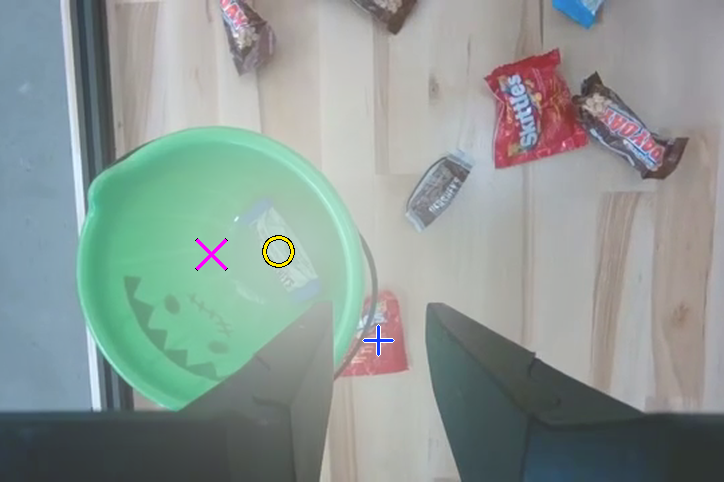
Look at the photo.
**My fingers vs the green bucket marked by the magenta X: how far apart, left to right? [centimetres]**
12.1 cm left.

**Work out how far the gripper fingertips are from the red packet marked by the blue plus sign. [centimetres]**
26.4 cm.

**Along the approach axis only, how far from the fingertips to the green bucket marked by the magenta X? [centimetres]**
24.3 cm.

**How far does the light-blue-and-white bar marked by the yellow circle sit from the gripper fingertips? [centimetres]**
24.7 cm.

